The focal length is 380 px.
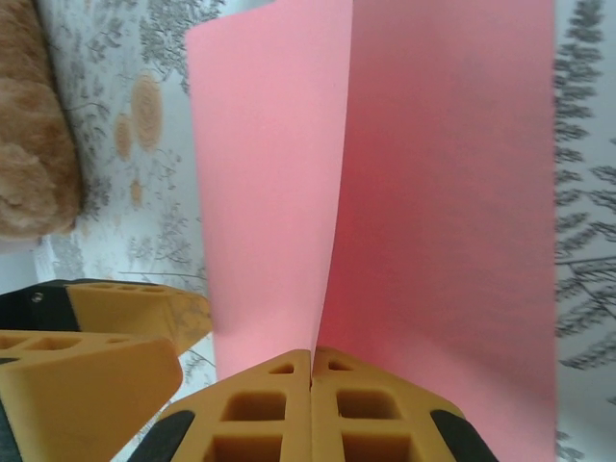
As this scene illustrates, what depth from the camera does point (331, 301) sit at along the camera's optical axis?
128 millimetres

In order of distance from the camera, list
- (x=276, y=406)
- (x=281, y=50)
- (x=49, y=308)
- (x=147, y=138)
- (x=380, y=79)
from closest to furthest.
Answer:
(x=276, y=406)
(x=380, y=79)
(x=281, y=50)
(x=49, y=308)
(x=147, y=138)

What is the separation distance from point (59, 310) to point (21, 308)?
14mm

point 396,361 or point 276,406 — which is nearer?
point 276,406

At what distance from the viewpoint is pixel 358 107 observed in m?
0.109

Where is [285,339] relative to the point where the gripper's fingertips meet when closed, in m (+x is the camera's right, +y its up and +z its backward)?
(-0.010, -0.009, -0.056)

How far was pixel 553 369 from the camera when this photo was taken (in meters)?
0.082

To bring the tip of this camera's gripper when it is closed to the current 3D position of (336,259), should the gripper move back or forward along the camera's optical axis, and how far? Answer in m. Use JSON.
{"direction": "forward", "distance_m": 0.030}

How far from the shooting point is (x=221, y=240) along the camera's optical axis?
173 mm

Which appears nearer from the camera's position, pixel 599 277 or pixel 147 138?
pixel 599 277

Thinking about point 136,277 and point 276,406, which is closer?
point 276,406

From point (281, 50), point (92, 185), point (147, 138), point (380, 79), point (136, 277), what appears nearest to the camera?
point (380, 79)

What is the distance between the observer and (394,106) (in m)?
0.100

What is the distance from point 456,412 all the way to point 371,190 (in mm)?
63

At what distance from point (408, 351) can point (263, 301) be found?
0.068 meters

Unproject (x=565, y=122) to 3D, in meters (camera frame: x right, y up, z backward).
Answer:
(0.051, 0.021, -0.074)

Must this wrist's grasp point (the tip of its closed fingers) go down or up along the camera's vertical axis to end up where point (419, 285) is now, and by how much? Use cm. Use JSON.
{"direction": "up", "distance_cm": 1.9}

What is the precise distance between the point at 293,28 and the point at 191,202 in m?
0.100

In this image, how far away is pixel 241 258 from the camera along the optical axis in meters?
0.163

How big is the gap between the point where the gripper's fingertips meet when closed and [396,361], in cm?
3.2

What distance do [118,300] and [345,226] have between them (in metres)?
0.112

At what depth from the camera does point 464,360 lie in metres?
0.096

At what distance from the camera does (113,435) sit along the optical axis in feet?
0.301

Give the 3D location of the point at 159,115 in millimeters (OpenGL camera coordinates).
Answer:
(-79, 61, -200)

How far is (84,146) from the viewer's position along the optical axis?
0.995ft

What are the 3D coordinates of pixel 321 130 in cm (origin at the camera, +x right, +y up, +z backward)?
(0.4, 3.2, -12.0)

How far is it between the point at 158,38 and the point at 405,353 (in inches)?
7.29
